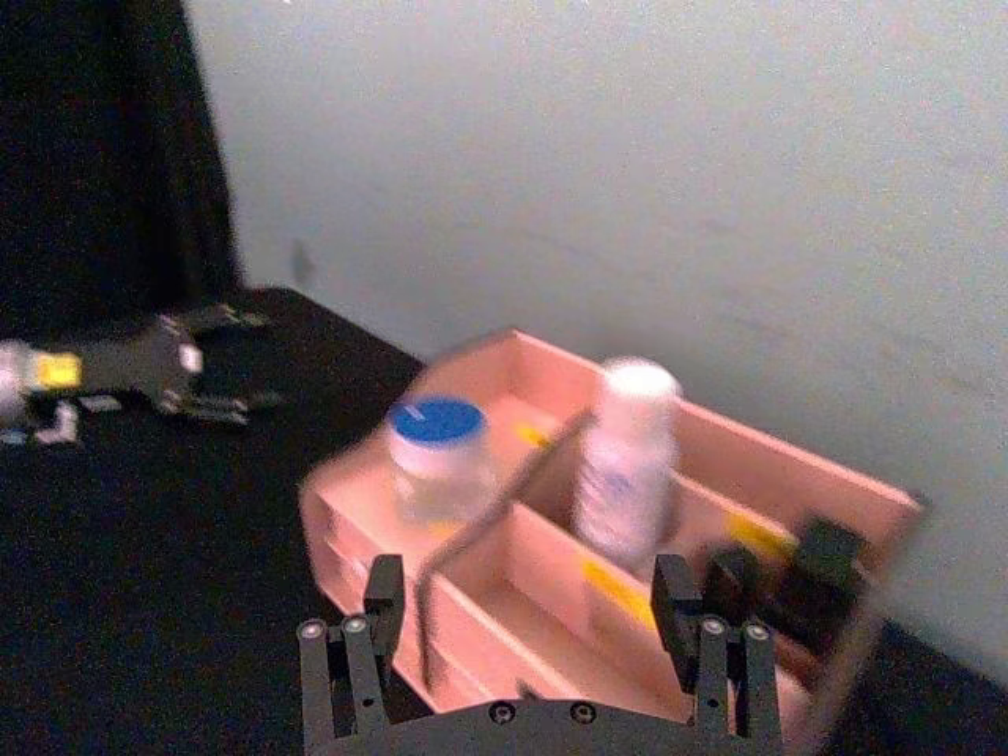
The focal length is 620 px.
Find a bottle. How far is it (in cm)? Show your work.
Pixel: (627, 448)
Edges: (616, 562), (640, 359)
Size in pixels = sqrt((640 - 616)^2 + (562 - 359)^2) = 204 px
Physical size ≈ 10.3 cm
Distance from the camera = focal length * physical size / size in pixels = 620 * 10.3 / 204 = 31.3 cm
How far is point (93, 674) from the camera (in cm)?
35.9
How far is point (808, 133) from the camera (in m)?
0.350
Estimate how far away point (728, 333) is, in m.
0.430
